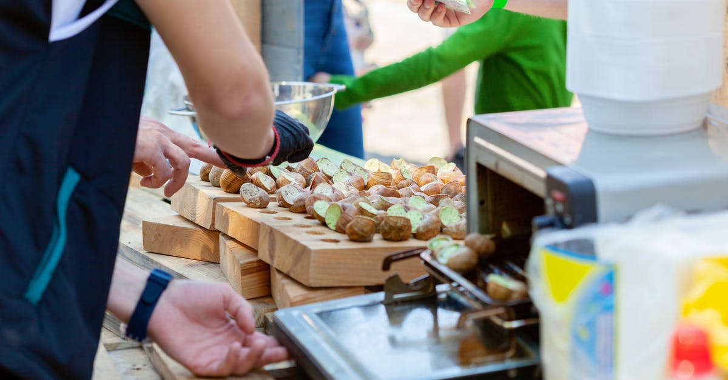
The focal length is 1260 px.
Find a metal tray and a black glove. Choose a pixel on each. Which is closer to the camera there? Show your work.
Metal tray: pixel (463, 283), depth ≈ 156.9 cm
Black glove: pixel (281, 148), depth ≈ 185.5 cm
Compare the depths: 156.9 < 185.5
Closer to the camera: metal tray
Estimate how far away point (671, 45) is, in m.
1.55
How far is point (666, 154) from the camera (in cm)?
155.2
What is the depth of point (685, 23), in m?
1.55
